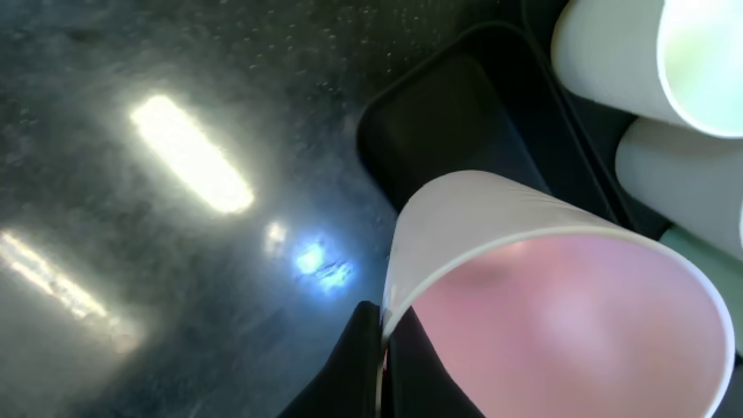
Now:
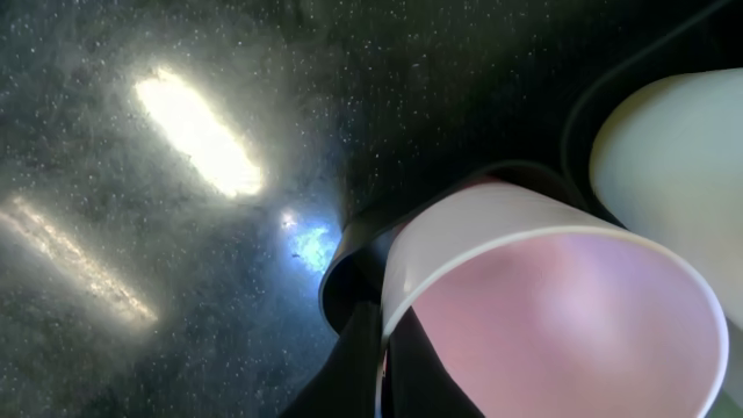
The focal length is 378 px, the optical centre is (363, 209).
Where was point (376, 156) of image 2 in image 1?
[386, 65]
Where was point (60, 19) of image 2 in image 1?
out of view
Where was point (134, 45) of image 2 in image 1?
out of view
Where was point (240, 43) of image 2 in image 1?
out of view
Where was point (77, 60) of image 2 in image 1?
out of view
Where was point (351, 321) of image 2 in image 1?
on the gripper
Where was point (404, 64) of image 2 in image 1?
out of view
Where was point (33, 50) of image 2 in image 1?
out of view
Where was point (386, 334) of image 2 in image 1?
on the gripper
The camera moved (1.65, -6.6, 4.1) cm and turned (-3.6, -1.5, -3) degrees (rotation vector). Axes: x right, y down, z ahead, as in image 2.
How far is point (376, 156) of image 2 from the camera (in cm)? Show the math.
In image 1: (386, 65)
Lens distortion: small
Without the rotation = (386, 65) rotated by (3.6, 1.5, 3) degrees = (405, 38)
Disparity in y = 38 - 156 = -118 px
Pixels from centre = 38 - 209 = -171 px
Depth = (focal length * move down - pixels from centre * move ahead) / disparity = (378 * (-6.6) - (-171) * 4.1) / (-118) = (-2494.8 - (-701.1)) / (-118) = -1793.7 / (-118) = 15.2 cm
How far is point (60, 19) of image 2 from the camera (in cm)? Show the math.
In image 1: out of view, so can't triangulate
Depth ≈ 12.6 cm
